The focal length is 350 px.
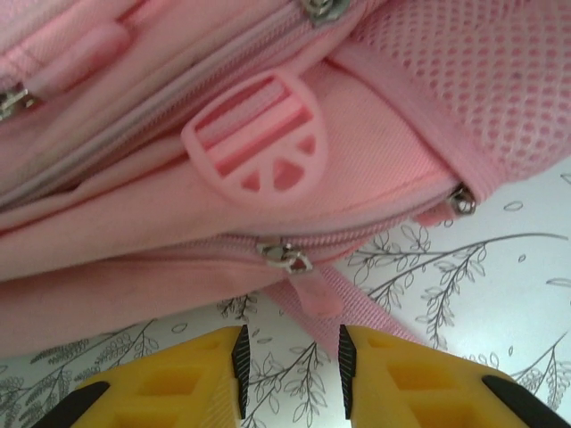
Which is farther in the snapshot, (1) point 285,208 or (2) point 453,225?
(2) point 453,225

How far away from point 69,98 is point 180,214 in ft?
0.153

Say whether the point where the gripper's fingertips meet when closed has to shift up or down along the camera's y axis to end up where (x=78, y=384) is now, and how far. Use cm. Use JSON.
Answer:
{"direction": "down", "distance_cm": 3.4}

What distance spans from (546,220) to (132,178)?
0.473ft

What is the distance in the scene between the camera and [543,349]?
4.92 inches

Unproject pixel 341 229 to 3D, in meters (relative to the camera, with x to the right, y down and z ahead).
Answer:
(0.014, 0.004, 0.094)

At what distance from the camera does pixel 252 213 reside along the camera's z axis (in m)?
0.081

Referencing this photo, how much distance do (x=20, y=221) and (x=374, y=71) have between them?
0.339ft

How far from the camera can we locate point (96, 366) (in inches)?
5.47

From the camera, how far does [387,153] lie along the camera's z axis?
0.086m

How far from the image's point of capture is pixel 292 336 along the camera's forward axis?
133 mm

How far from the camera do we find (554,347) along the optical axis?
0.410ft

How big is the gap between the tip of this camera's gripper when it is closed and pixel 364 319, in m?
0.043

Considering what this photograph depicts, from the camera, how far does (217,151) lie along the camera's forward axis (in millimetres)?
81

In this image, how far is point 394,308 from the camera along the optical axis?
131mm

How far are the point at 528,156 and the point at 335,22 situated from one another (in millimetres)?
59

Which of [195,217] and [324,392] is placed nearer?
[195,217]

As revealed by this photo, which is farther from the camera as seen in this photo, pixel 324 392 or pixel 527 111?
pixel 324 392

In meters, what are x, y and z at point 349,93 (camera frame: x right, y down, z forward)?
(0.016, -0.032, 0.091)

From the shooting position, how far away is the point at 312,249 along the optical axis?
0.100 metres

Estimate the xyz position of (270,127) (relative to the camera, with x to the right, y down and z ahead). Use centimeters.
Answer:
(-0.4, -2.0, 8.0)

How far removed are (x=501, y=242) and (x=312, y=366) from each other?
86 mm

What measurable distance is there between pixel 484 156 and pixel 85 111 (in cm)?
10.2

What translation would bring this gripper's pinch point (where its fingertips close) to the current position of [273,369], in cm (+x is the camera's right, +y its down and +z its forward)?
(-0.8, 2.5, 3.9)

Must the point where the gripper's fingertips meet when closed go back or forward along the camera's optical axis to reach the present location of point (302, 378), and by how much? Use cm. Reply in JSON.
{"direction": "forward", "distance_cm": 3.8}
